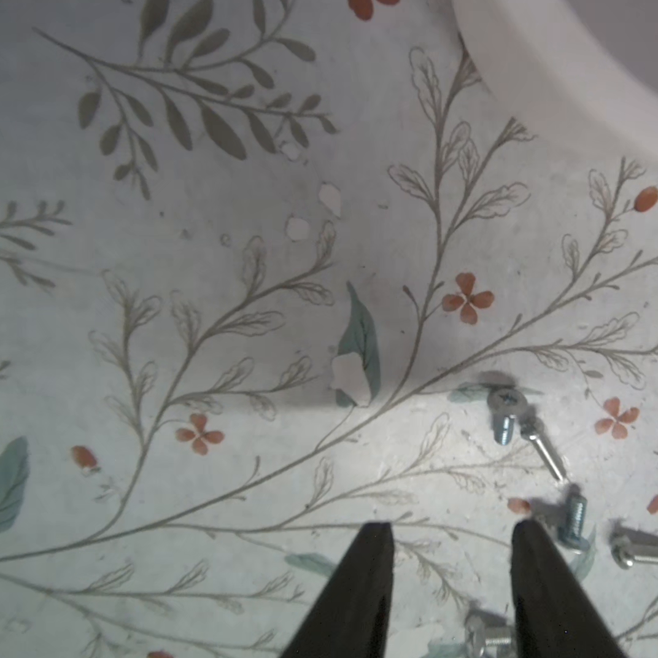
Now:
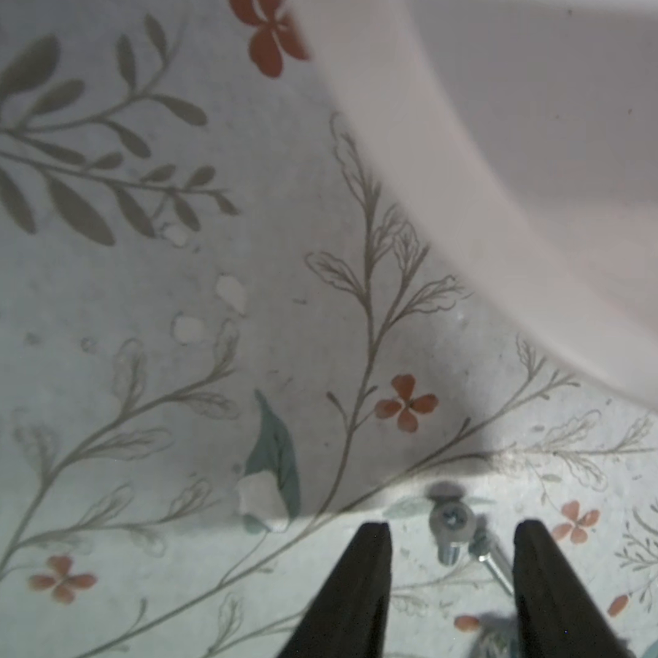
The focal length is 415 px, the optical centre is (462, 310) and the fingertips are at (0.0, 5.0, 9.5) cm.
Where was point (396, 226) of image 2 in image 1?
[460, 142]
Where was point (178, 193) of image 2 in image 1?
[293, 117]
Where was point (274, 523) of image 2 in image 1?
[359, 398]
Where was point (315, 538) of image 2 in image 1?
[392, 414]
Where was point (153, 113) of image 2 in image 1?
[277, 52]
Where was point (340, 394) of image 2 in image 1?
[414, 288]
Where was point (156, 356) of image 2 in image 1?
[273, 250]
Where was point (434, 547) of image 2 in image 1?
[491, 431]
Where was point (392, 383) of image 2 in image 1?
[456, 280]
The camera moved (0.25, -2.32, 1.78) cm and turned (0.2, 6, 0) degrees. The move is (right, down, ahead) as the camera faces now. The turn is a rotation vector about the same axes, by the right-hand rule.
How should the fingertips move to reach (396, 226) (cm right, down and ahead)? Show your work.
Match in image 1: (460, 142)
Lens distortion: small, but non-square pixels can throw off triangulation
Depth ≈ 8.8 cm
Right of the camera = (x - centre x) × depth / focal length = (396 - 462) × 8.8 / 415 = -1.4 cm
Down from the camera = (y - centre y) × depth / focal length = (226 - 310) × 8.8 / 415 = -1.8 cm
Offset = (right, down, depth) - fingertips = (-1.4, -1.8, 8.8) - (0.0, 5.0, 9.5) = (-1.4, -6.8, -0.7) cm
Between the fingers? no
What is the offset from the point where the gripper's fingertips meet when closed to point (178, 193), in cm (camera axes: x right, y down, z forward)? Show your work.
Match in image 1: (293, 117)
Lens distortion: small, but non-square pixels can throw off triangulation
Depth ≈ 8.0 cm
Right of the camera ≈ -5.4 cm
Down from the camera ≈ -2.1 cm
Offset = (right, down, depth) - fingertips = (-5.4, -2.1, 8.0) - (0.0, 5.0, 9.5) = (-5.4, -7.1, -1.5) cm
Between the fingers? no
